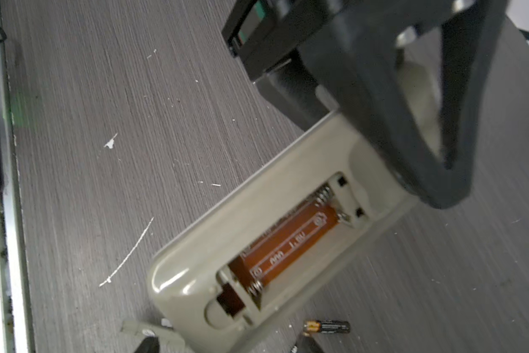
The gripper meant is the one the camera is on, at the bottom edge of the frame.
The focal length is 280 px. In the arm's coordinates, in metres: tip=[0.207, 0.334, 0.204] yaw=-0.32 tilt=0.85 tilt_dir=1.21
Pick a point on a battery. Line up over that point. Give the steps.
Battery: at (314, 325)
Where the gripper would land: (225, 349)
Offset right in the image ≈ 0.093 m
Offset up in the image ≈ -0.002 m
Image right, in the arm's axes = (cos(yaw), sin(yaw)) = (cos(-0.32), sin(-0.32)) = (0.949, -0.315)
Image up, in the arm's axes = (-sin(yaw), cos(yaw)) = (0.315, 0.949)
Move = offset right × image right + offset up × image up = 0.093 × (0.949, -0.315) + (-0.002) × (0.315, 0.949) = (0.088, -0.031) m
New position = tip + move = (0.207, 0.334) + (0.088, -0.031) = (0.295, 0.303) m
Distance to move = √(0.088² + (-0.031)²) = 0.093 m
Lined up already (within 0.02 m)? 0.093 ≥ 0.02, so no
